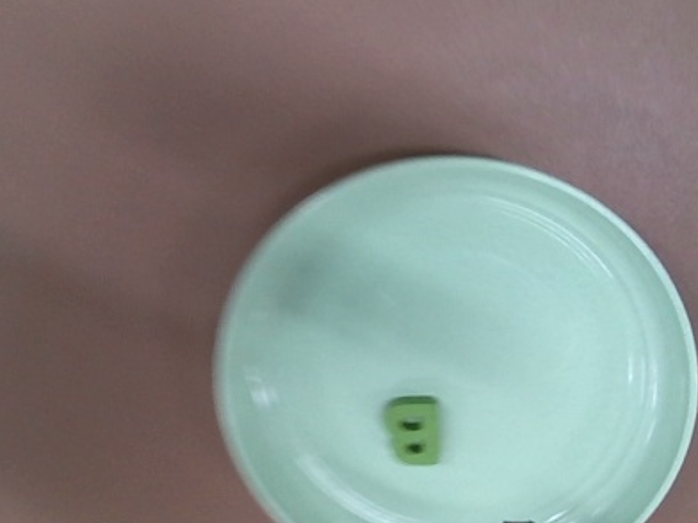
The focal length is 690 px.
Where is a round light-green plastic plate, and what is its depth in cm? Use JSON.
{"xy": [476, 285], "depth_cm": 29.1}
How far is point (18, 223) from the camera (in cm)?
31.7
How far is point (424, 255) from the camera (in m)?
0.291
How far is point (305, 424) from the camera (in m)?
0.316
